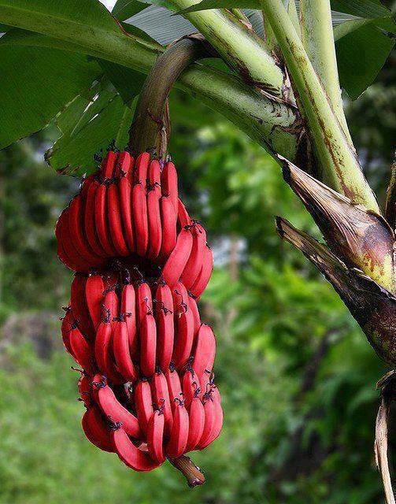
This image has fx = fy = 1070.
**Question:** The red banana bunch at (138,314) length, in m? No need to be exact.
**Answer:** Around 0.52 metres long.

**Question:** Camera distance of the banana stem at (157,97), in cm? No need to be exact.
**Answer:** Its depth is about 185 centimetres.

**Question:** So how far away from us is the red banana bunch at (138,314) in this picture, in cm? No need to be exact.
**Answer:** Close to 175 centimetres.

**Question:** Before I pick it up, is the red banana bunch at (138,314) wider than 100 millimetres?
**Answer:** Yes.

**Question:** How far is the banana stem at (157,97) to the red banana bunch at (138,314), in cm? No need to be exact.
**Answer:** It's about 38 centimetres.

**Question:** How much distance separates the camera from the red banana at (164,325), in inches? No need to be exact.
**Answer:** Approximately 69 inches.

